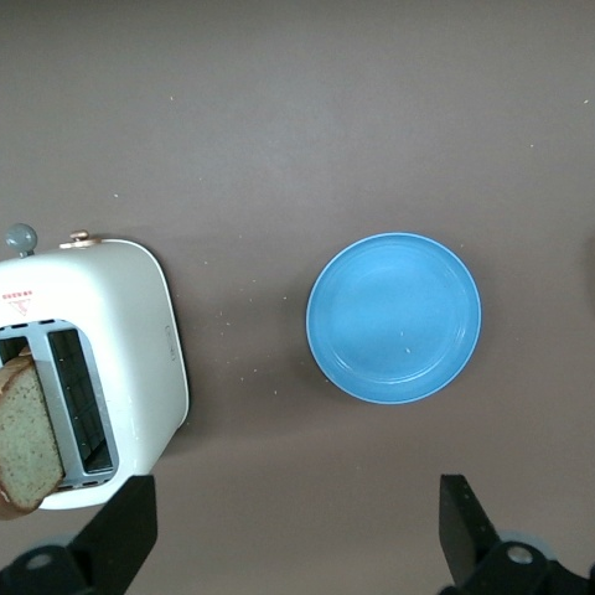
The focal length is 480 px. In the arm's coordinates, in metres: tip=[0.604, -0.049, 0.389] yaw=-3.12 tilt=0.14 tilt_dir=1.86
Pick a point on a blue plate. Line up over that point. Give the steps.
Blue plate: pixel (394, 317)
Where the gripper would land: (308, 281)
Error right in the image ≈ 0.099 m
Error up in the image ≈ -0.044 m
Image right, in the arm's axes = (cos(yaw), sin(yaw)) = (cos(-3.12), sin(-3.12)) = (-1.000, -0.022)
Image up, in the arm's axes = (-sin(yaw), cos(yaw)) = (0.022, -1.000)
Move = error right × image right + error up × image up = 0.099 × (-1.000, -0.022) + (-0.044) × (0.022, -1.000) = (-0.100, 0.042) m
Goal = tip + move = (0.604, -0.049) + (-0.100, 0.042) = (0.504, -0.007) m
Distance to move = √((-0.100)² + 0.042²) = 0.108 m
Lined up before the move (within 0.02 m)? 0.108 ≥ 0.02, so no
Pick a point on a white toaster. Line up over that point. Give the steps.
White toaster: pixel (129, 311)
Where the gripper would land: (308, 281)
Error right in the image ≈ -0.156 m
Error up in the image ≈ -0.001 m
Image right, in the arm's axes = (cos(yaw), sin(yaw)) = (cos(-3.12), sin(-3.12)) = (-1.000, -0.022)
Image up, in the arm's axes = (-sin(yaw), cos(yaw)) = (0.022, -1.000)
Move = error right × image right + error up × image up = -0.156 × (-1.000, -0.022) + (-0.001) × (0.022, -1.000) = (0.156, 0.004) m
Goal = tip + move = (0.604, -0.049) + (0.156, 0.004) = (0.760, -0.045) m
Distance to move = √(0.156² + 0.004²) = 0.156 m
Lined up before the move (within 0.02 m)? 0.156 ≥ 0.02, so no
